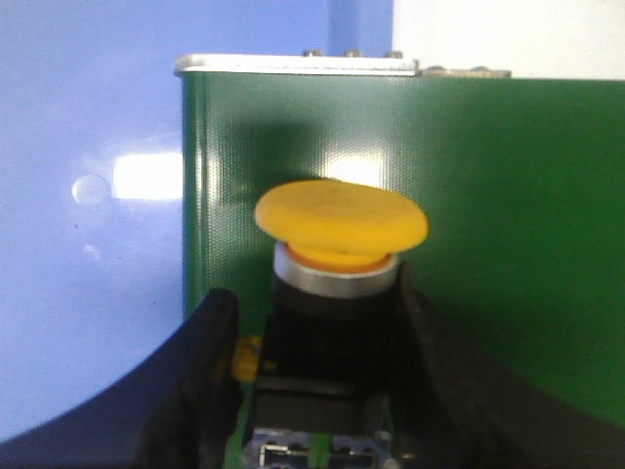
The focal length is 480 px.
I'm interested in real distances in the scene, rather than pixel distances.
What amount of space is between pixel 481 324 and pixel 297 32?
0.489 feet

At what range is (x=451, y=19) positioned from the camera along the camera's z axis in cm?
22.2

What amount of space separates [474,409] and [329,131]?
106 mm

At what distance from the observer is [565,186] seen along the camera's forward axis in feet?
0.548

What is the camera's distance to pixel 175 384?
0.077 meters

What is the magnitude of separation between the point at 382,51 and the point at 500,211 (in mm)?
98

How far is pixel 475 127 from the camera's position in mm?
163

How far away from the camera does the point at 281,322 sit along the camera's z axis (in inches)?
4.41

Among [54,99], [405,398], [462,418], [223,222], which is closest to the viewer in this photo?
[462,418]

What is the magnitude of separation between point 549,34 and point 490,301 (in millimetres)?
136

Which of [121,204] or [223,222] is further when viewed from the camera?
[121,204]

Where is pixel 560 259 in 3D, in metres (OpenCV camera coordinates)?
(0.087, 0.016, 0.170)

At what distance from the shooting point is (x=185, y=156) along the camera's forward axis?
0.536 feet

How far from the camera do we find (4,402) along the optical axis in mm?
225

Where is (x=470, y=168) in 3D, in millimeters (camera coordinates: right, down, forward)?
(54, -15, 164)

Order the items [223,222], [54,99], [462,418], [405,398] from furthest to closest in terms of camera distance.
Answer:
[54,99], [223,222], [405,398], [462,418]

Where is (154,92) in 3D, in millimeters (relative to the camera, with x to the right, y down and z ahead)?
(-72, -55, 219)

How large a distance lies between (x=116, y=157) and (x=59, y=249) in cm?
5.0

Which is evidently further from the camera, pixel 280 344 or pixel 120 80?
pixel 120 80

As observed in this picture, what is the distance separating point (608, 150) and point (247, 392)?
0.144 metres

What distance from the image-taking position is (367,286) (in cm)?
10.8

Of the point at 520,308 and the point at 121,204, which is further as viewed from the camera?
the point at 121,204

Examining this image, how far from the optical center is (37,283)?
0.730 ft
